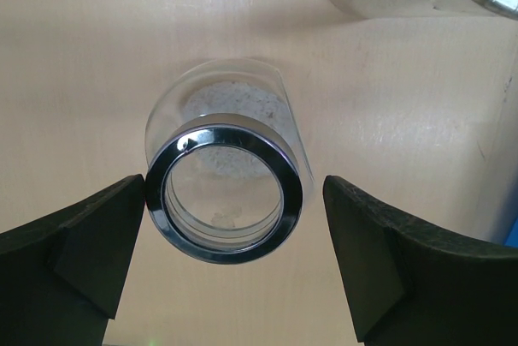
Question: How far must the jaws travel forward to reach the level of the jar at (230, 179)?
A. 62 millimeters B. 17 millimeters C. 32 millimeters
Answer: A

